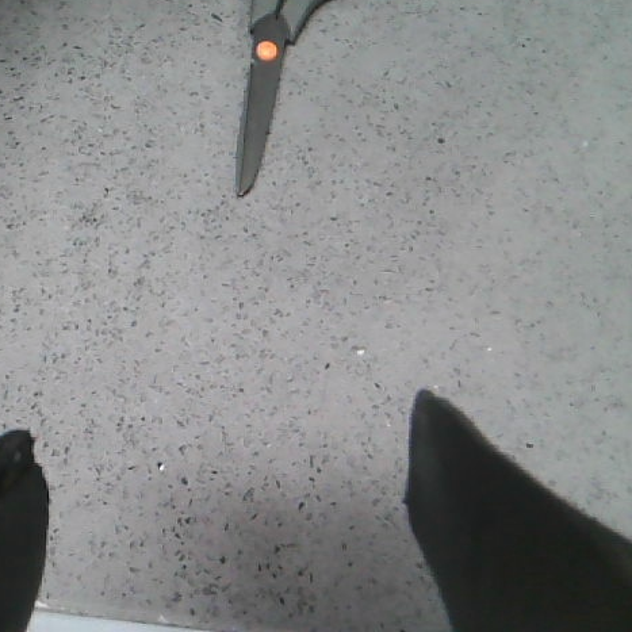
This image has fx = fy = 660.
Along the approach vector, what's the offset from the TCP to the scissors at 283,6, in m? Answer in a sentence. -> The scissors at 283,6 lies ahead of the gripper tips, along the gripper axis, by 0.268 metres.
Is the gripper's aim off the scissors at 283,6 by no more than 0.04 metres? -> No
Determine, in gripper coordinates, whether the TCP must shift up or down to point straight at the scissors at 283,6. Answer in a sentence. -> In the gripper's frame, the vertical direction toward the scissors at 283,6 is up.
